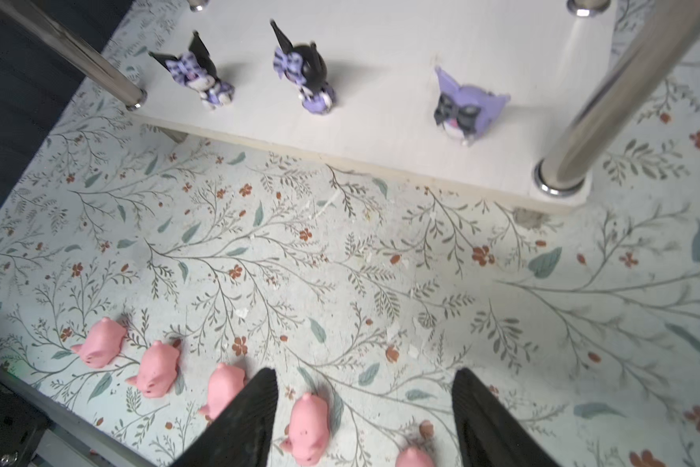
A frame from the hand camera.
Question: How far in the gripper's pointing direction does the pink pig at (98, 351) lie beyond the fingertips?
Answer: Around 138 mm.

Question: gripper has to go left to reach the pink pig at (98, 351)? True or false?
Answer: True.

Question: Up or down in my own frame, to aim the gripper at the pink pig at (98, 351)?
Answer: Down.

